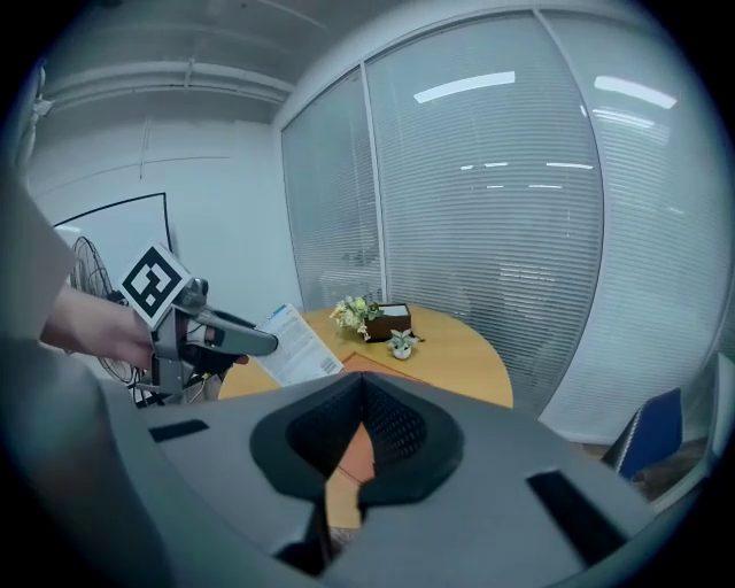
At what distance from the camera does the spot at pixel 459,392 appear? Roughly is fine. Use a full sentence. Seen from the camera, the spot at pixel 459,392 lies at a depth of 41 centimetres.
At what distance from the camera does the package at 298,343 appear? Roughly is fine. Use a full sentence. Seen from the camera, the package at 298,343 lies at a depth of 23 centimetres.
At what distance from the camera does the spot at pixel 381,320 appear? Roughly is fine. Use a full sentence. Seen from the camera, the spot at pixel 381,320 lies at a depth of 66 centimetres.
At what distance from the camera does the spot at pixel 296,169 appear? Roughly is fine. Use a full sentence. Seen from the camera, the spot at pixel 296,169 lies at a depth of 132 centimetres.
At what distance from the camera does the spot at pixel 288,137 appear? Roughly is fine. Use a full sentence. Seen from the camera, the spot at pixel 288,137 lies at a depth of 126 centimetres.
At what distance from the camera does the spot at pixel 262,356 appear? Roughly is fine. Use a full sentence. Seen from the camera, the spot at pixel 262,356 lies at a depth of 20 centimetres.
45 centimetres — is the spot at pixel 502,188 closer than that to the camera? No.
